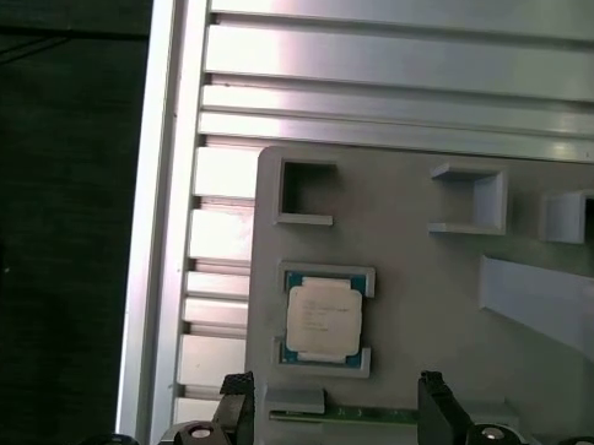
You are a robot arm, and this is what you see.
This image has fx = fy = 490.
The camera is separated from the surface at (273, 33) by 30.9cm.
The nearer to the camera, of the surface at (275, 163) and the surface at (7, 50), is the surface at (275, 163).
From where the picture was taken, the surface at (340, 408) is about 29.1cm away.
